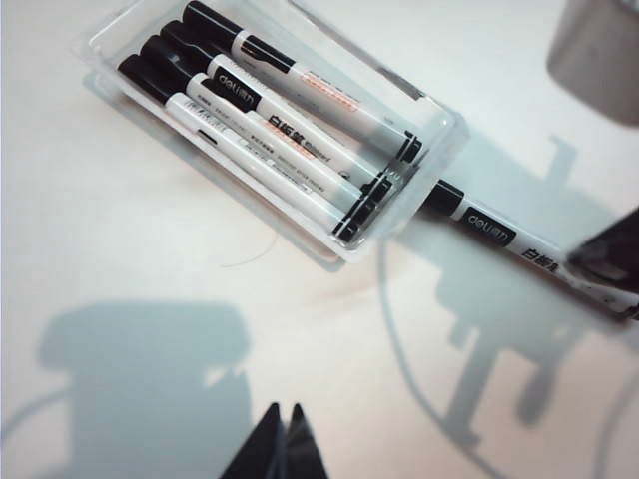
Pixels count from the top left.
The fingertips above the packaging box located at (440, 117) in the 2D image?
no
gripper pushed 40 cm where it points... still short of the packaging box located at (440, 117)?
no
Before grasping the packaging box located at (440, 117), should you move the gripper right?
yes
